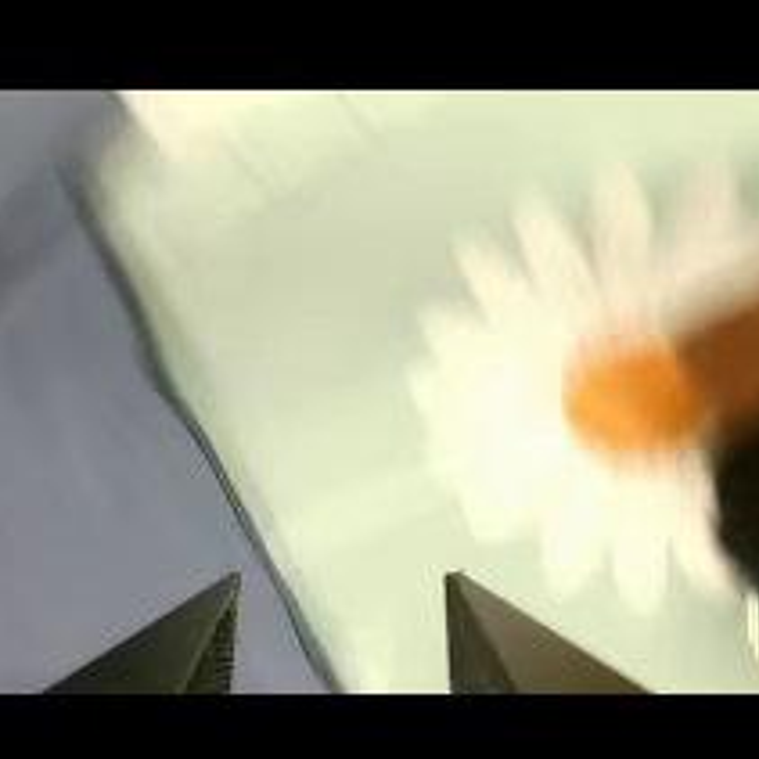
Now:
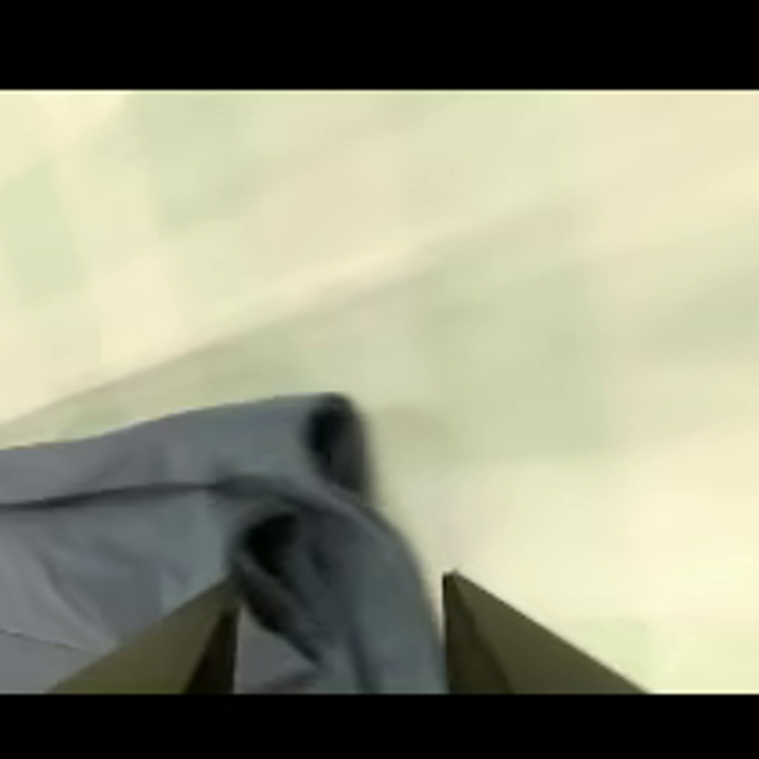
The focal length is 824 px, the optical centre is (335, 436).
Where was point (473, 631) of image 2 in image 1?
on the gripper
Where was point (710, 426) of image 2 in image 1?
out of view
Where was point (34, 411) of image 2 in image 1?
out of view
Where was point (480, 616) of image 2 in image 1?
on the gripper
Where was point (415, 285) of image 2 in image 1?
out of view
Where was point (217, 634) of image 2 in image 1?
on the gripper
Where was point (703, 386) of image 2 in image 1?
out of view
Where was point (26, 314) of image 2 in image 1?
out of view
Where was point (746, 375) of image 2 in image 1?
out of view
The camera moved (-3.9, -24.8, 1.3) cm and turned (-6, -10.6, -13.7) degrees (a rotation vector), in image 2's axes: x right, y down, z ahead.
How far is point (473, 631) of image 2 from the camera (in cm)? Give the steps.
Same point in image 1: it moves with the camera, so can't triangulate
Depth by eye ≈ 16.6 cm
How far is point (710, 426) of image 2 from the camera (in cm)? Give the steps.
Same point in image 1: out of view, so can't triangulate
Depth by eye ≈ 16.4 cm
